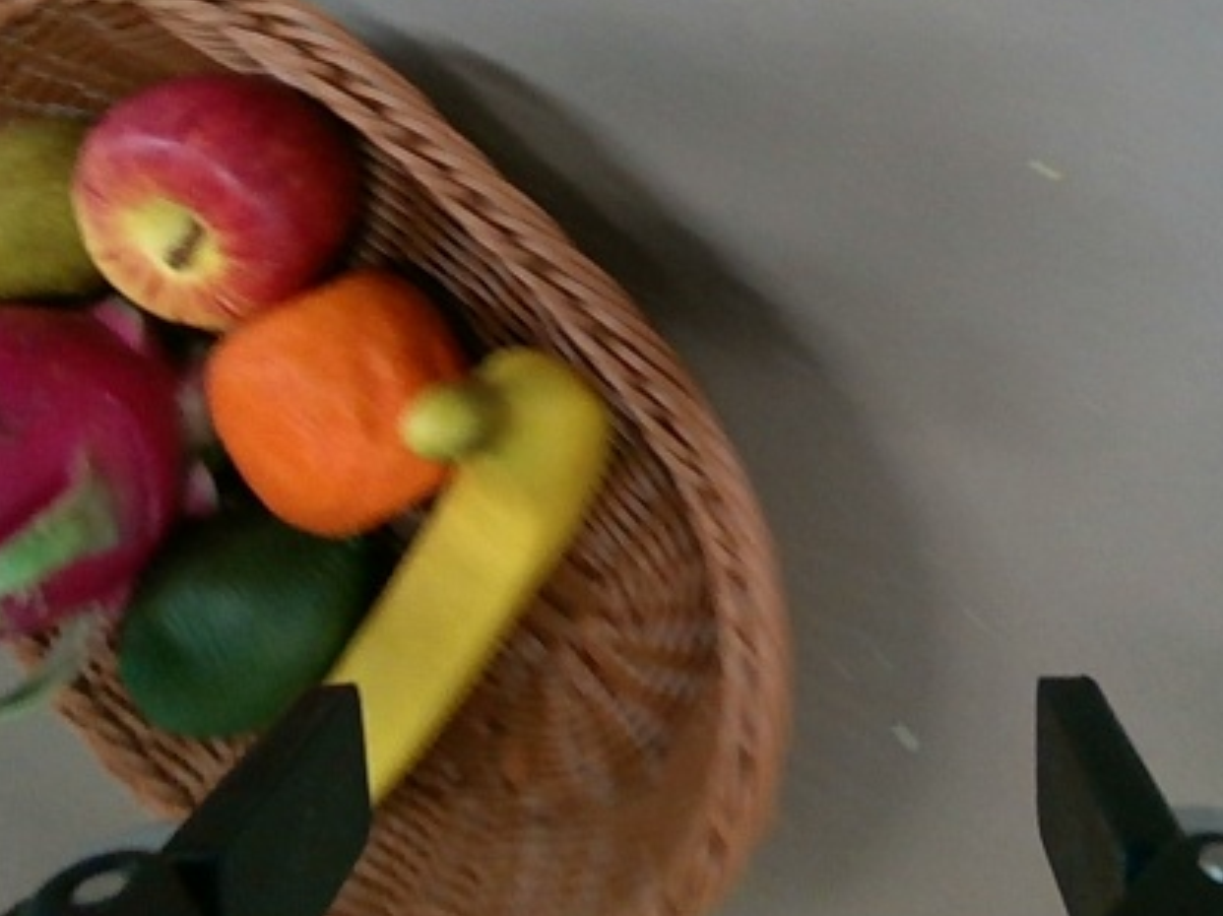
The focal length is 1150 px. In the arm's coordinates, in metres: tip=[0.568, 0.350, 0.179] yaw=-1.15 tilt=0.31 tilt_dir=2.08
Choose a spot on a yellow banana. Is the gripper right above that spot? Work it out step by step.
Yellow banana: pixel (530, 432)
Where the gripper would land: (920, 410)
Gap right in the picture ≈ -0.091 m
Gap up in the picture ≈ 0.005 m
Picture right, in the arm's axes = (cos(yaw), sin(yaw)) = (cos(-1.15), sin(-1.15)) = (0.408, -0.913)
Picture up, in the arm's axes = (-sin(yaw), cos(yaw)) = (0.913, 0.408)
Move = gap right · picture right + gap up · picture up = -0.091 · (0.408, -0.913) + 0.005 · (0.913, 0.408) = (-0.033, 0.085) m
New position = tip + move = (0.568, 0.350) + (-0.033, 0.085) = (0.535, 0.435) m
Length of the move = √((-0.033)² + 0.085²) = 0.091 m
Lined up (within 0.02 m)? 0.091 ≥ 0.02, so no
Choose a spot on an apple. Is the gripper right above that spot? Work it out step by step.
Apple: pixel (217, 181)
Where the gripper would land: (920, 410)
Gap right in the picture ≈ -0.180 m
Gap up in the picture ≈ 0.070 m
Picture right, in the arm's axes = (cos(yaw), sin(yaw)) = (cos(-1.15), sin(-1.15)) = (0.408, -0.913)
Picture up, in the arm's axes = (-sin(yaw), cos(yaw)) = (0.913, 0.408)
Move = gap right · picture right + gap up · picture up = -0.180 · (0.408, -0.913) + 0.070 · (0.913, 0.408) = (-0.010, 0.193) m
New position = tip + move = (0.568, 0.350) + (-0.010, 0.193) = (0.558, 0.543) m
Length of the move = √((-0.010)² + 0.193²) = 0.193 m
Lined up (within 0.02 m)? 0.193 ≥ 0.02, so no
